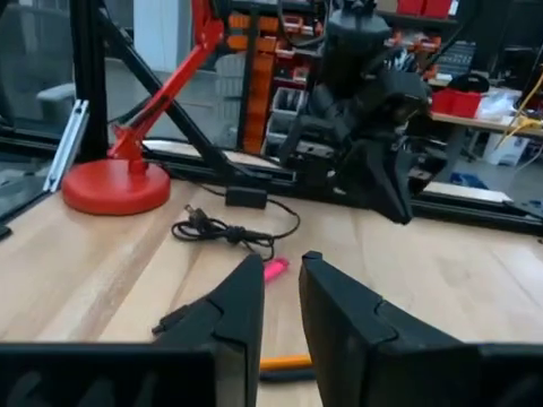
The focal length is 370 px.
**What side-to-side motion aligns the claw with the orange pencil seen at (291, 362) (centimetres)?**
2.6 to the right

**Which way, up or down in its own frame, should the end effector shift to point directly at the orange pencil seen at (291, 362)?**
down

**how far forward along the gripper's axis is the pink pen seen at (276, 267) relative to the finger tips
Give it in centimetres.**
24.6

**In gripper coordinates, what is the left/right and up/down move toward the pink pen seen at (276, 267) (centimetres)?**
2.4 to the right, then 14.2 down

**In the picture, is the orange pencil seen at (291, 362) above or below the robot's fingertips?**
below

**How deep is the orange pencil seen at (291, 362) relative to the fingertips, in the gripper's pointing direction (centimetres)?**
12.5

